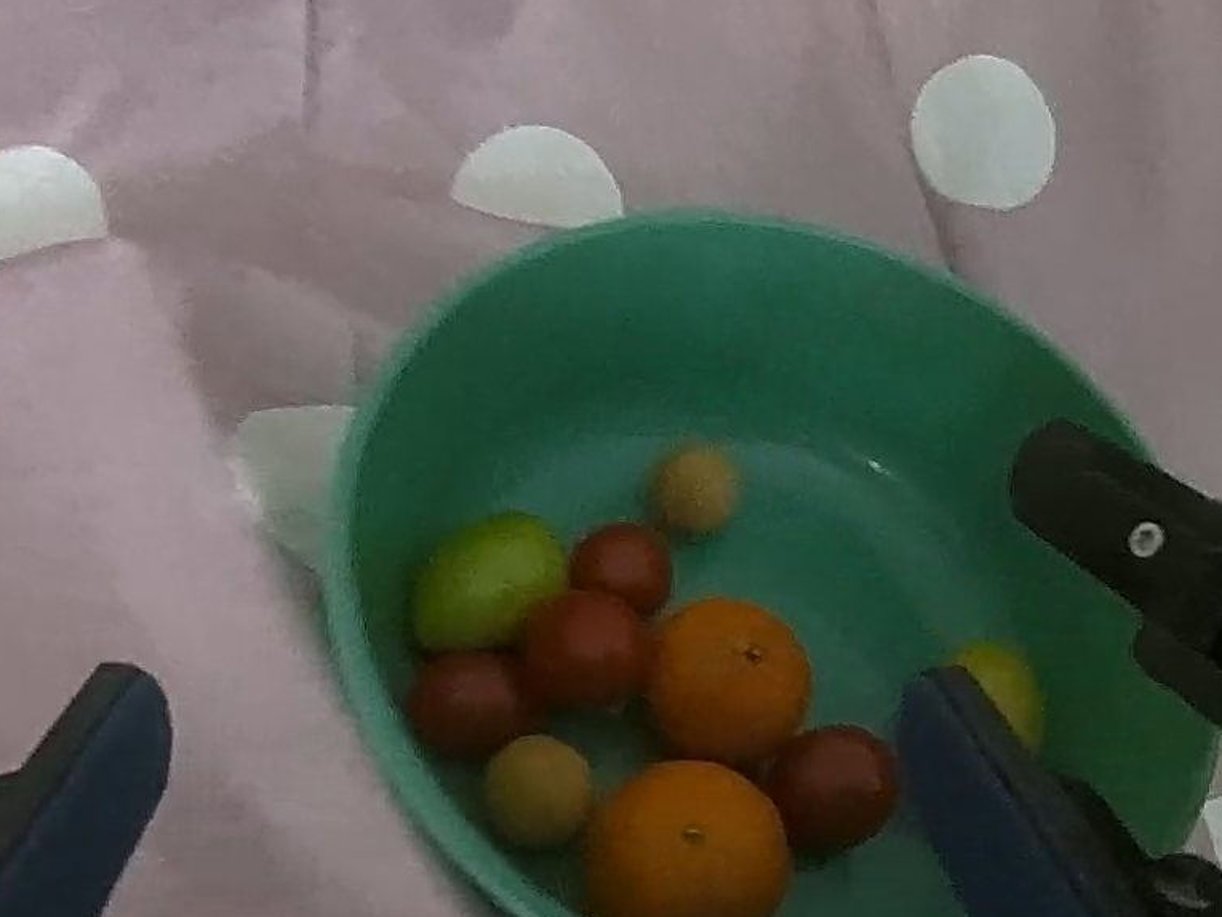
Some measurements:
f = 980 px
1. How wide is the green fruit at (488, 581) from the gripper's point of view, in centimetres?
Looks like 2.7 cm.
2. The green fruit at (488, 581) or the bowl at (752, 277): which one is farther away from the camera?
Looks like the bowl.
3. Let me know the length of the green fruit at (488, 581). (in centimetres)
It's 4.5 cm long.
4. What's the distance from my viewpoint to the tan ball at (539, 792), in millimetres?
Looks like 206 mm.
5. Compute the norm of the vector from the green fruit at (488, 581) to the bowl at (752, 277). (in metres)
Somewhere around 0.113 m.
